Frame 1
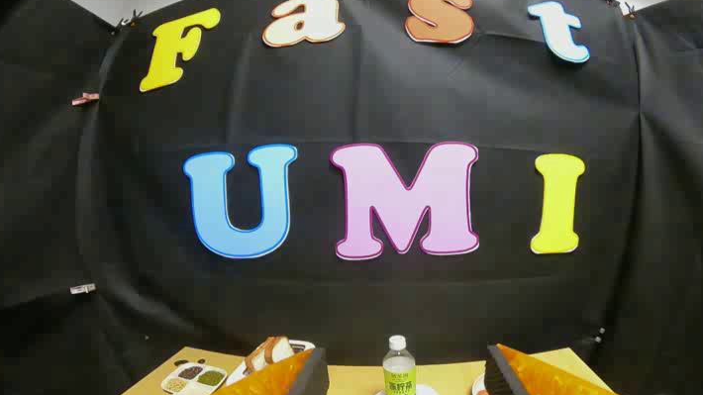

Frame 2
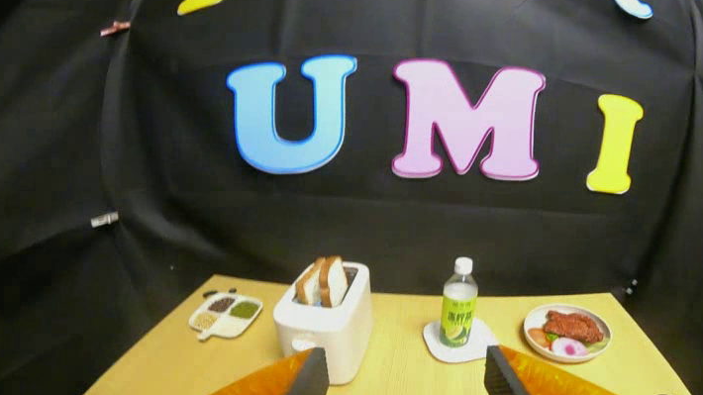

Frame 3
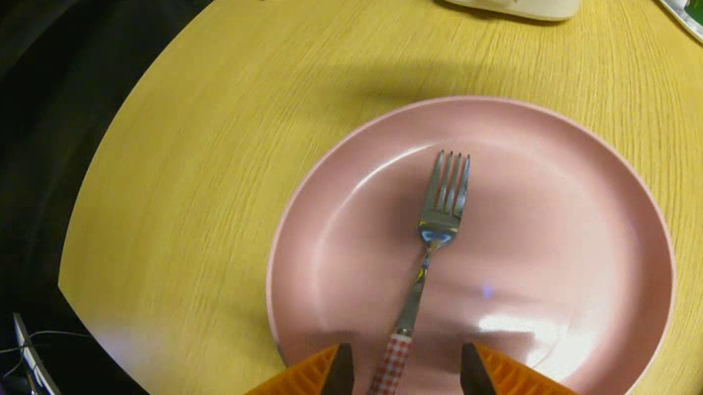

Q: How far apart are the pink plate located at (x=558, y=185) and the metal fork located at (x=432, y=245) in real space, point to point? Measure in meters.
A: About 0.078 m.
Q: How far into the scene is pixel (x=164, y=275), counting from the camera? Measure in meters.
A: About 0.217 m.
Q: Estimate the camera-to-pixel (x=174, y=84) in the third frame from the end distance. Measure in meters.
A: About 0.847 m.
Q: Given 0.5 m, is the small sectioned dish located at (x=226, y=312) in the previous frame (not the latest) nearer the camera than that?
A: No.
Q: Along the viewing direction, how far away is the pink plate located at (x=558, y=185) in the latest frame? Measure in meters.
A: About 0.147 m.
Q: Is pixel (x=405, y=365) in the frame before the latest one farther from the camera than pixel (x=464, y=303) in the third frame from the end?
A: No.
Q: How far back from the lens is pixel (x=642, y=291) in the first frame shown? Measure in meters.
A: About 0.645 m.
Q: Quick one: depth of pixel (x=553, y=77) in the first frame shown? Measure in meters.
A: About 0.740 m.
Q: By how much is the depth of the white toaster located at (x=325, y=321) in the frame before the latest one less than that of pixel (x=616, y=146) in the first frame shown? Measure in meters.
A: 0.273 m.
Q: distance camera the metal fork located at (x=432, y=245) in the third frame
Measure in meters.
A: About 0.154 m.
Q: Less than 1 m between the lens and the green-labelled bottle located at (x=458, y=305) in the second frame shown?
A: Yes.
